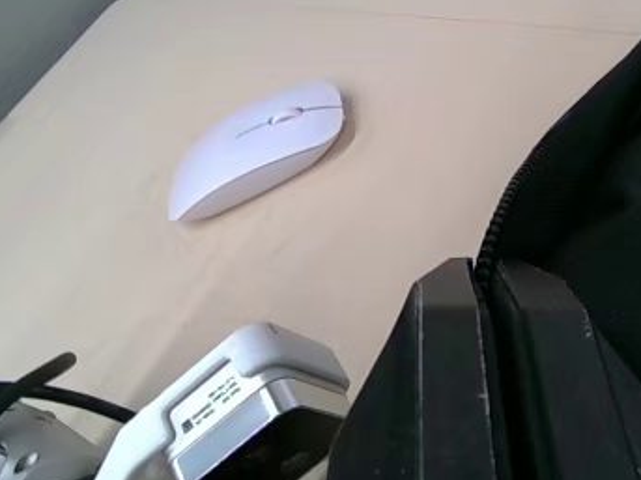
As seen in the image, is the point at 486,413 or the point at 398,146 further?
the point at 398,146

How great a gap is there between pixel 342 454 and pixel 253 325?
0.125m

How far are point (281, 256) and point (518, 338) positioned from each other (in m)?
0.280

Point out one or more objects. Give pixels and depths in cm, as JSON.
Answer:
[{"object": "zip", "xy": [498, 223], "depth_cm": 9.6}]

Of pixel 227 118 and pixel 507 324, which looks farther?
pixel 227 118

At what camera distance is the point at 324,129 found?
1.188ft

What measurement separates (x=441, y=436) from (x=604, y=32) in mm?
281

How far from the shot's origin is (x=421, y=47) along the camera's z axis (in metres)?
0.374

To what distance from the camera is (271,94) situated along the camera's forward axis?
0.438m

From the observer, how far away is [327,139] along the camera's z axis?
0.361 m

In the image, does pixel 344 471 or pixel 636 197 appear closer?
pixel 344 471

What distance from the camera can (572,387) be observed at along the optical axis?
65 mm

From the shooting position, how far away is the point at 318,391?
188mm

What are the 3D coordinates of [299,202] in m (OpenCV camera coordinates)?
(-0.009, -0.018, 0.365)

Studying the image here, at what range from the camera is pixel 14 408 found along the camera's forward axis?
0.264 m

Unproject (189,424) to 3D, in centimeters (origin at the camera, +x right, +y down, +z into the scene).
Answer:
(-3.2, 4.5, 18.7)

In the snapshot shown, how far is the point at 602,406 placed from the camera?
0.063 m

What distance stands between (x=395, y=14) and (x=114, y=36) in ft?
1.096
